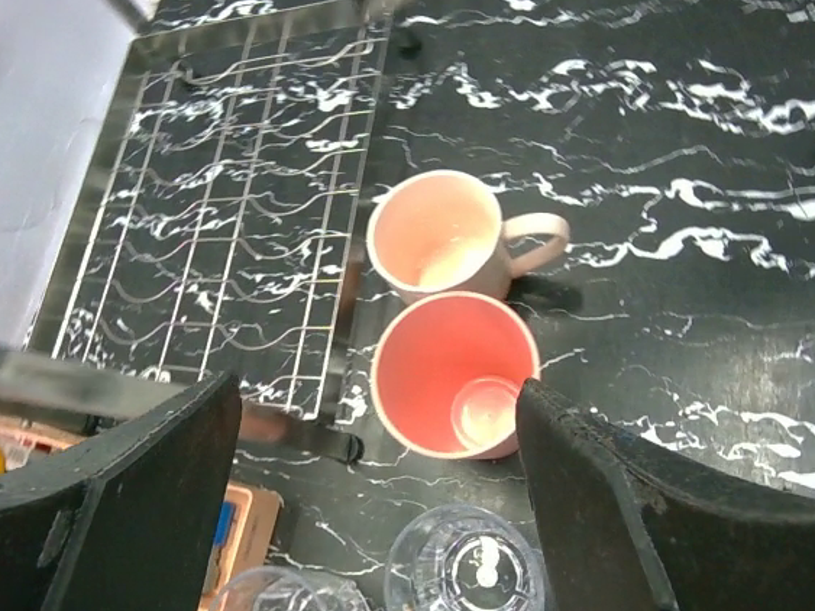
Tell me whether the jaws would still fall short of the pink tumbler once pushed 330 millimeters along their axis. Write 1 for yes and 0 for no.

0

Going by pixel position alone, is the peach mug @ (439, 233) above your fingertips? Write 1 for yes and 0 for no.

1.

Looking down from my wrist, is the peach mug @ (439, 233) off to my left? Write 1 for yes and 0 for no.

0

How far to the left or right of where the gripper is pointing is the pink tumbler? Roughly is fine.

Probably 48 millimeters right.

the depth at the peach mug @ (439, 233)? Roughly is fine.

Around 421 millimeters.

